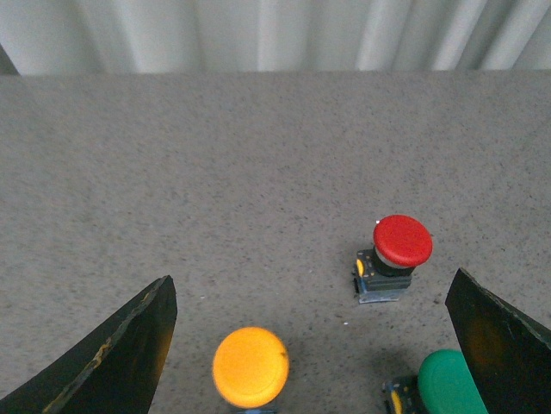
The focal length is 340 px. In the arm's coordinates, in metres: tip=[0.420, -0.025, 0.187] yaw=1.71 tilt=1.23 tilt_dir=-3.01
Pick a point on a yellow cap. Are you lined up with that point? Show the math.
Yellow cap: at (251, 360)
Going straight down, the gripper lands at: (288, 368)
Offset right in the picture ≈ -0.019 m
Offset up in the picture ≈ 0.004 m
Picture right, in the arm's axes = (cos(yaw), sin(yaw)) = (cos(1.71), sin(1.71)) = (-0.139, 0.990)
Picture up, in the arm's axes = (-sin(yaw), cos(yaw)) = (-0.990, -0.139)
Move = offset right × picture right + offset up × picture up = -0.019 × (-0.139, 0.990) + 0.004 × (-0.990, -0.139) = (-0.001, -0.019) m
Target = tip + move = (0.420, -0.025) + (-0.001, -0.019) = (0.419, -0.044) m
Length of the move = √((-0.001)² + (-0.019)²) = 0.019 m
Lined up (within 0.02 m)? 0.019 < 0.02, so yes
